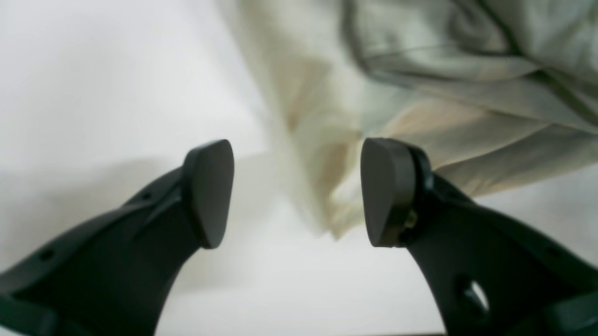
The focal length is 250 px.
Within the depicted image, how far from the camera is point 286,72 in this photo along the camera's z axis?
0.527ft

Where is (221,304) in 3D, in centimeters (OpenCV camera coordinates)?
(-6.4, 10.3, 19.4)

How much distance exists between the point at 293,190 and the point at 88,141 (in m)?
0.17

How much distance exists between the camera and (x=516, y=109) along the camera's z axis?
0.473 feet

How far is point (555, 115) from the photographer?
14.2 cm

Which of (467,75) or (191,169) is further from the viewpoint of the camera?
(467,75)

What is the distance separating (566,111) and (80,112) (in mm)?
325

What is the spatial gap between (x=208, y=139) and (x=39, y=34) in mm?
160

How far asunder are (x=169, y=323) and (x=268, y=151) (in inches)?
6.54

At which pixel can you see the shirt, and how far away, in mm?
(458, 93), 141 mm

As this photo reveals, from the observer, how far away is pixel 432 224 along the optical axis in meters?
0.08

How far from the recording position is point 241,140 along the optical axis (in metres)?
0.17

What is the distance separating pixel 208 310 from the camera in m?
0.20

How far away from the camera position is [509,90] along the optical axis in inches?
5.70

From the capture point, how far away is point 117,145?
0.625ft

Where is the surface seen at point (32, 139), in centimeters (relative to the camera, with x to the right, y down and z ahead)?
(-22.3, -2.5, 20.5)

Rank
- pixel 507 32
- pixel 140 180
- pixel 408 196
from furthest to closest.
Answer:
pixel 140 180 → pixel 507 32 → pixel 408 196

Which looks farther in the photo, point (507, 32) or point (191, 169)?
point (507, 32)
